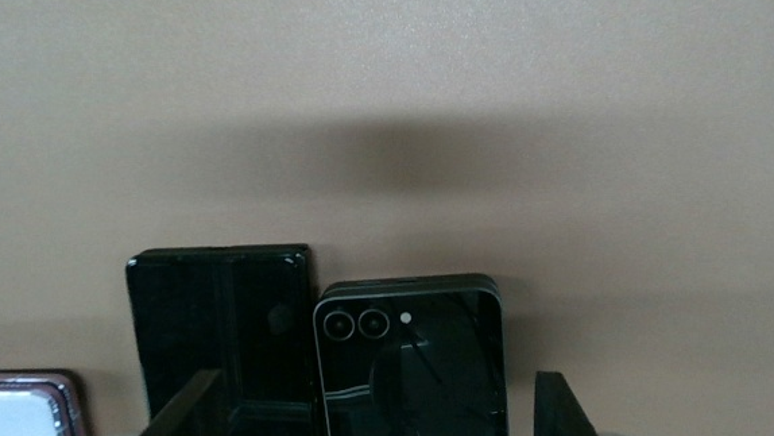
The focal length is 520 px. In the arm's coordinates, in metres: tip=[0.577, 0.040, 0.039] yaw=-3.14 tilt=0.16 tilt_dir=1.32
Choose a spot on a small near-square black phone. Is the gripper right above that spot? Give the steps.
Small near-square black phone: pixel (413, 382)
Where the gripper would land: (390, 327)
Gap right in the image ≈ 0.009 m
Gap up in the image ≈ -0.023 m
Image right, in the arm's axes = (cos(yaw), sin(yaw)) = (cos(-3.14), sin(-3.14)) = (-1.000, -0.002)
Image up, in the arm's axes = (-sin(yaw), cos(yaw)) = (0.002, -1.000)
Move = gap right × image right + gap up × image up = 0.009 × (-1.000, -0.002) + (-0.023) × (0.002, -1.000) = (-0.009, 0.023) m
New position = tip + move = (0.577, 0.040) + (-0.009, 0.023) = (0.568, 0.063) m
Distance to move = √((-0.009)² + 0.023²) = 0.025 m
Lined up (within 0.02 m)? 0.025 ≥ 0.02, so no
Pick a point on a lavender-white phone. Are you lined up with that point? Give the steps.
Lavender-white phone: pixel (22, 421)
Where the gripper would land: (390, 327)
Gap right in the image ≈ -0.147 m
Gap up in the image ≈ -0.039 m
Image right, in the arm's axes = (cos(yaw), sin(yaw)) = (cos(-3.14), sin(-3.14)) = (-1.000, -0.002)
Image up, in the arm's axes = (-sin(yaw), cos(yaw)) = (0.002, -1.000)
Move = gap right × image right + gap up × image up = -0.147 × (-1.000, -0.002) + (-0.039) × (0.002, -1.000) = (0.147, 0.039) m
New position = tip + move = (0.577, 0.040) + (0.147, 0.039) = (0.724, 0.079) m
Distance to move = √(0.147² + 0.039²) = 0.152 m
Lined up (within 0.02 m)? 0.152 ≥ 0.02, so no
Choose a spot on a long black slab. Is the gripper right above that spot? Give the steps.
Long black slab: pixel (221, 327)
Where the gripper would land: (390, 327)
Gap right in the image ≈ -0.066 m
Gap up in the image ≈ -0.001 m
Image right, in the arm's axes = (cos(yaw), sin(yaw)) = (cos(-3.14), sin(-3.14)) = (-1.000, -0.002)
Image up, in the arm's axes = (-sin(yaw), cos(yaw)) = (0.002, -1.000)
Move = gap right × image right + gap up × image up = -0.066 × (-1.000, -0.002) + (-0.001) × (0.002, -1.000) = (0.066, 0.001) m
New position = tip + move = (0.577, 0.040) + (0.066, 0.001) = (0.643, 0.041) m
Distance to move = √(0.066² + 0.001²) = 0.066 m
Lined up (within 0.02 m)? 0.066 ≥ 0.02, so no
